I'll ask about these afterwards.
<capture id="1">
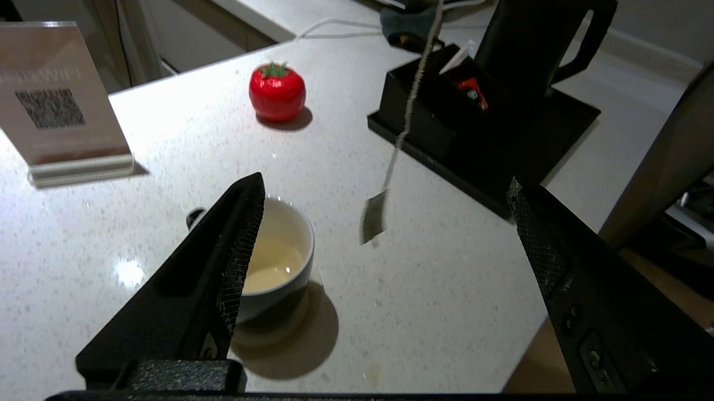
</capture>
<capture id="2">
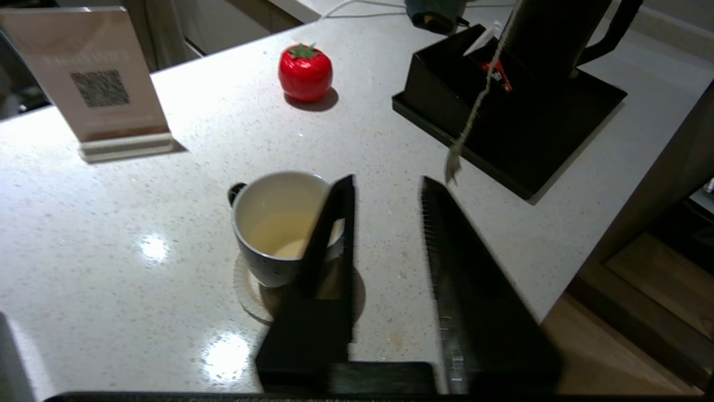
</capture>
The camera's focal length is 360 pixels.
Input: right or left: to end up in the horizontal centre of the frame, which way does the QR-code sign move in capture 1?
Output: right
